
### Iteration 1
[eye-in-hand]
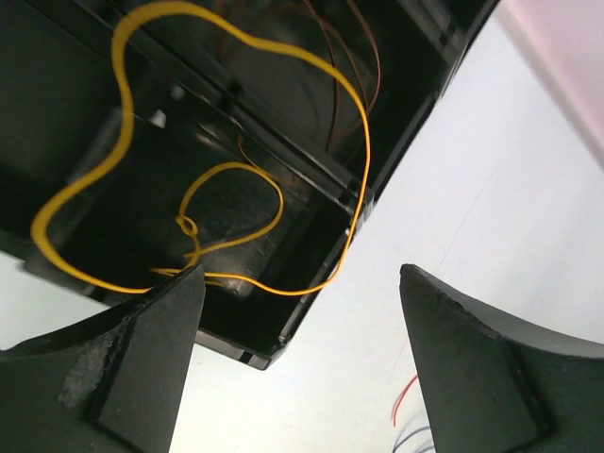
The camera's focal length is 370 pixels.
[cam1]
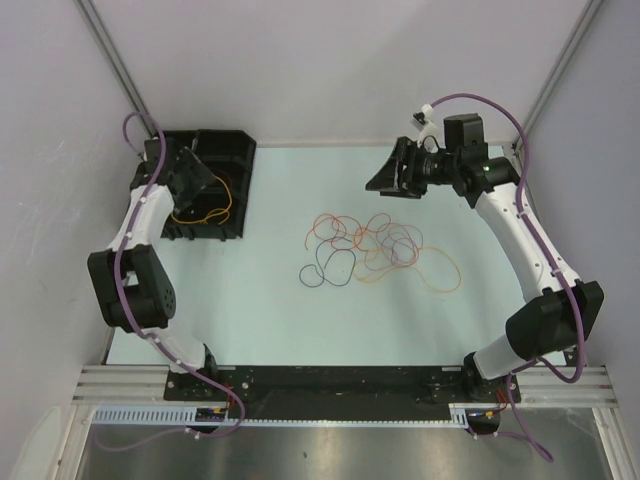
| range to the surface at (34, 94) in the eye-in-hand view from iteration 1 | 21.8 centimetres |

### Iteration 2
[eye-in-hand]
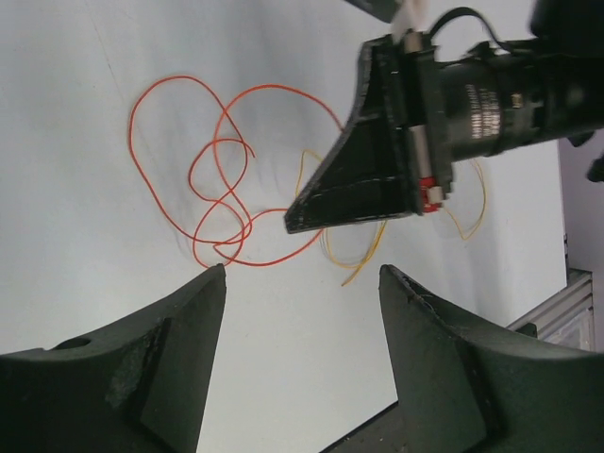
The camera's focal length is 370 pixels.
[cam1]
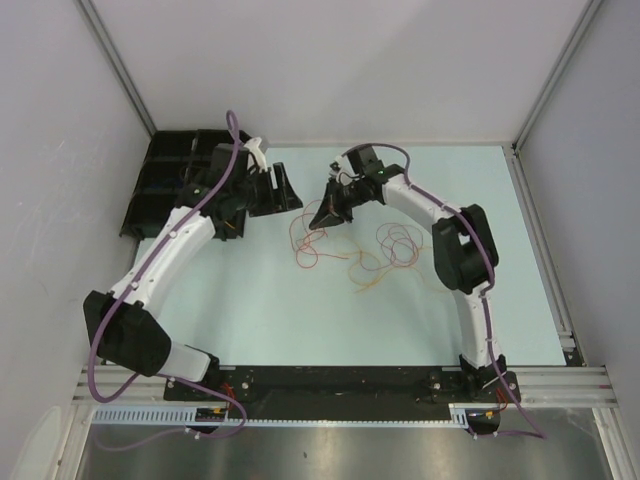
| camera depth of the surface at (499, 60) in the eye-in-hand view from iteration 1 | 36.1 centimetres |
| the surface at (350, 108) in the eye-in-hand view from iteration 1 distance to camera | 30.2 centimetres |
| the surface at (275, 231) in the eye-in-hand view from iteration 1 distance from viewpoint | 29.4 centimetres |
